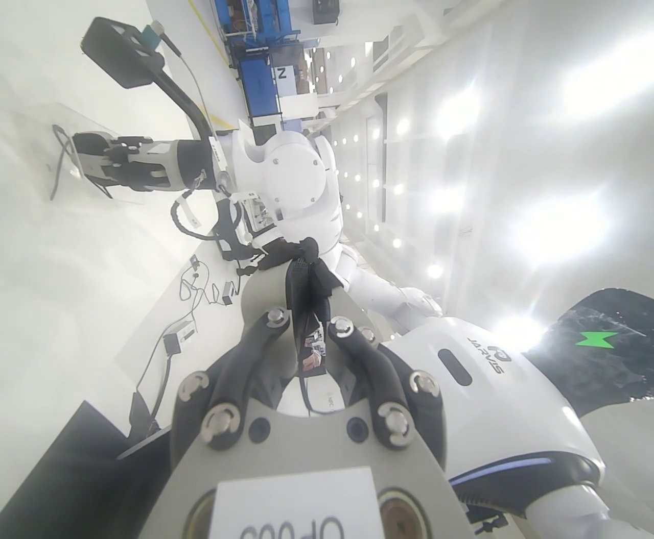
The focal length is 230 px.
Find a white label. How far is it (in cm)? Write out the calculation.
Location: (334, 504)
Edge pixels: (215, 503), (377, 503)
Span in pixels = 377 - 215 = 162 px
Physical span ≈ 3.4 cm
Depth = focal length * physical span / span in pixels = 230 * 3.4 / 162 = 4.8 cm
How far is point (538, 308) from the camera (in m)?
3.434
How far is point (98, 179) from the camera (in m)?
0.267
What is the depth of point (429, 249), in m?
4.949
